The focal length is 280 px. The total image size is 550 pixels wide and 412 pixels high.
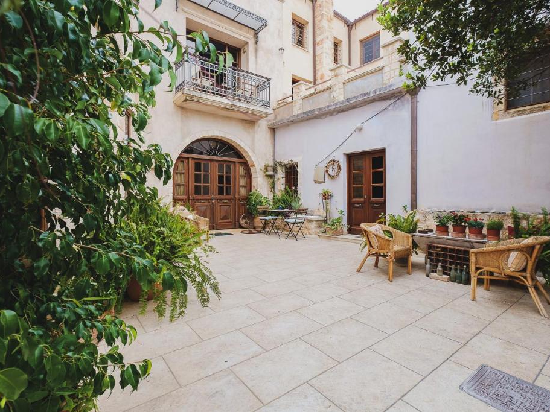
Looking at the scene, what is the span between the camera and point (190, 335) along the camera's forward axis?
7.27 feet

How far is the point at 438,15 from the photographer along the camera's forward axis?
270cm

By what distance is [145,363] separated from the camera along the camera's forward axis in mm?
868

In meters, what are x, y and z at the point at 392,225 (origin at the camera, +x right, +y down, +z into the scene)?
(1.87, 0.31, 4.41)

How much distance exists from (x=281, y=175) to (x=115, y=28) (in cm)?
836

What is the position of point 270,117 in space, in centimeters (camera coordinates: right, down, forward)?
(-16, -299, 949)

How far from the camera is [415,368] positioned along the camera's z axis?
1.76 meters

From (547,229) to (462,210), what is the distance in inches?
80.2

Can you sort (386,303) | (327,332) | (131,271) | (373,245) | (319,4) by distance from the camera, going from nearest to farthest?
(131,271), (327,332), (386,303), (373,245), (319,4)

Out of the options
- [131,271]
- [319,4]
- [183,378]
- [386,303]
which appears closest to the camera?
[131,271]

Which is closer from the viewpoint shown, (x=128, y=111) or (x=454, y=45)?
(x=128, y=111)

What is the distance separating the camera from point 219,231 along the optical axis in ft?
27.6

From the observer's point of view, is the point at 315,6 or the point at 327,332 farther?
the point at 315,6

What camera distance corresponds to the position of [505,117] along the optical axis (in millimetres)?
4605

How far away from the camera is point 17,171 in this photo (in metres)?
0.70

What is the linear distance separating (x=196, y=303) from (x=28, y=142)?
254 cm

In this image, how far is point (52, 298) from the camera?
0.95m

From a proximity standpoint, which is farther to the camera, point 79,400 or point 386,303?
point 386,303

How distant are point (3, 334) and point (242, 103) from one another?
8118mm

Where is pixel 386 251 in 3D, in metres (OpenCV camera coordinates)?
(1.47, 0.60, 3.65)

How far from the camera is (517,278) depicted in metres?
2.93

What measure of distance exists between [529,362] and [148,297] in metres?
3.12

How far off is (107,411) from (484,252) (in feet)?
11.3
